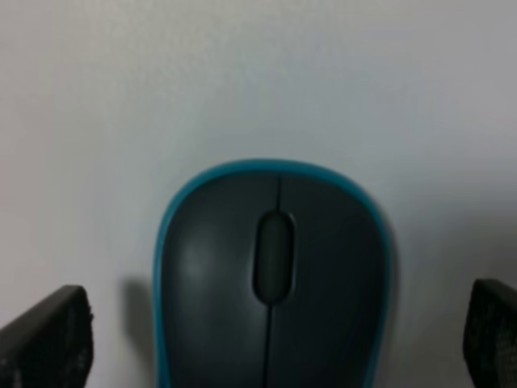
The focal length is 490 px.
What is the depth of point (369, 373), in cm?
12.0
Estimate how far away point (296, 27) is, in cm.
11.6
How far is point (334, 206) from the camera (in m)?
0.118
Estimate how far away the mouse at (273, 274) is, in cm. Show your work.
True size ≈ 5.8 cm
Opposite edges: (154, 274), (389, 274)
Size in pixels = 389 - 154 = 235 px
Distance = focal length · true size / size in pixels = 490 · 5.8 / 235 = 12.1 cm
